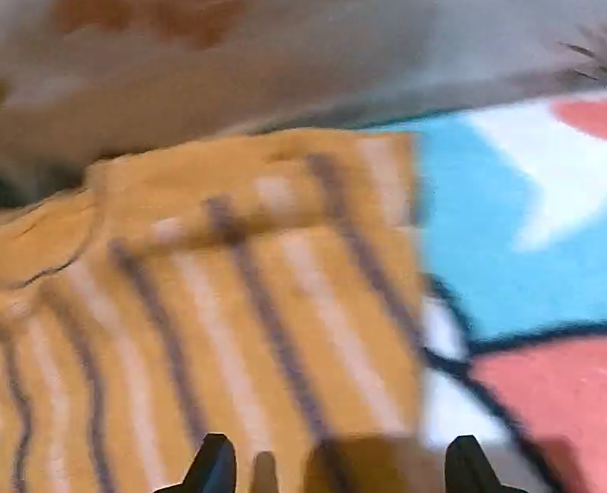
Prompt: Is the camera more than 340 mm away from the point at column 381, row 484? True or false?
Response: False.

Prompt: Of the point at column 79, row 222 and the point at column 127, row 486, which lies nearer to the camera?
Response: The point at column 127, row 486.

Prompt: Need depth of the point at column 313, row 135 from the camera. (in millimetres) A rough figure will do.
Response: 220 mm.

